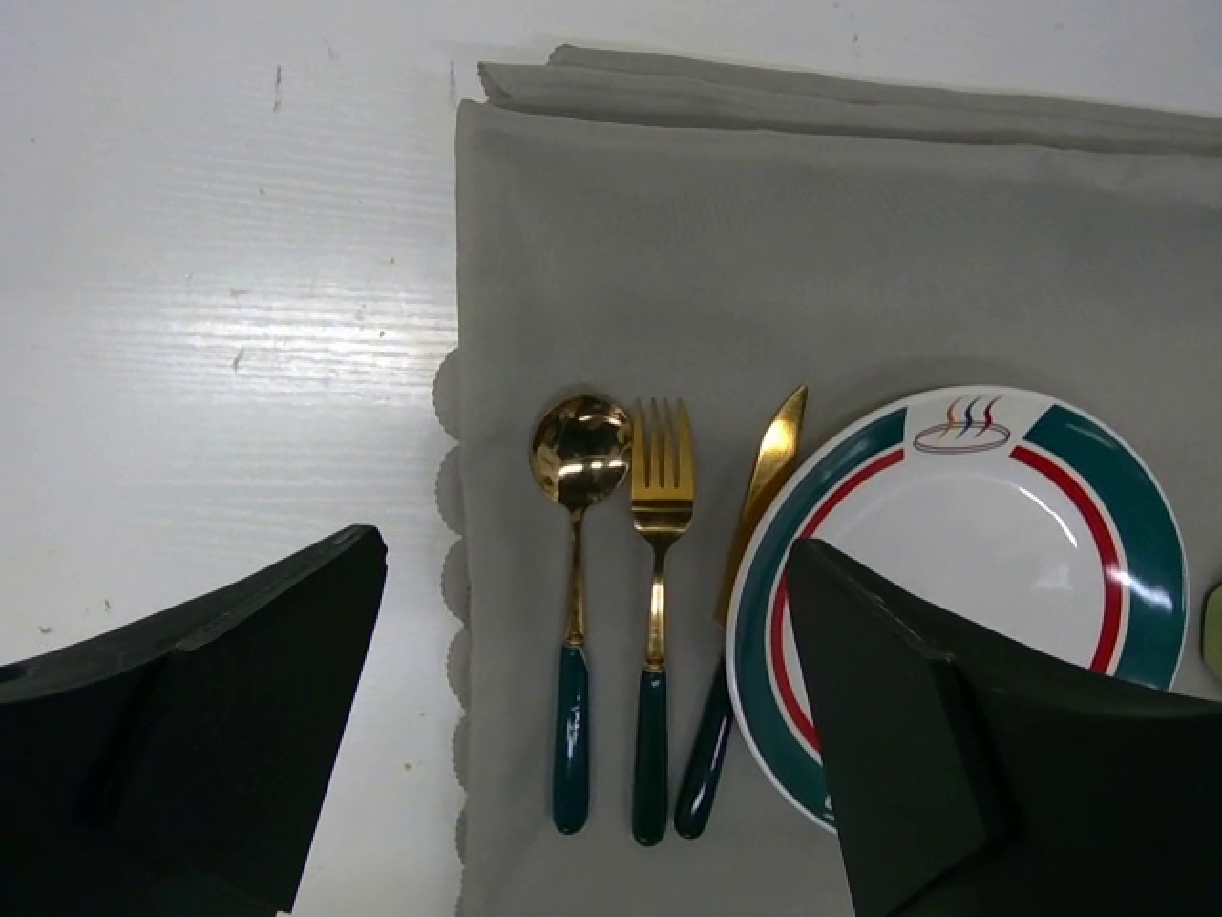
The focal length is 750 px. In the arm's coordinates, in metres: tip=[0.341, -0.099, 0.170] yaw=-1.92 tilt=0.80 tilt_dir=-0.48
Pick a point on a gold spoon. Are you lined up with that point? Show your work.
Gold spoon: at (583, 438)
Spot straight below the gripper: (551, 476)
Error right in the picture ≈ 0.012 m
Error up in the picture ≈ 0.015 m
Picture right, in the arm's axes = (cos(yaw), sin(yaw)) = (cos(-1.92), sin(-1.92)) = (-0.342, -0.940)
Picture up, in the arm's axes = (-sin(yaw), cos(yaw)) = (0.940, -0.342)
Move = error right × picture right + error up × picture up = 0.012 × (-0.342, -0.940) + 0.015 × (0.940, -0.342) = (0.010, -0.016) m
Goal = tip + move = (0.341, -0.099) + (0.010, -0.016) = (0.351, -0.115) m
Distance to move = √(0.010² + (-0.016)²) = 0.019 m
Lined up (within 0.02 m)? 0.019 < 0.02, so yes
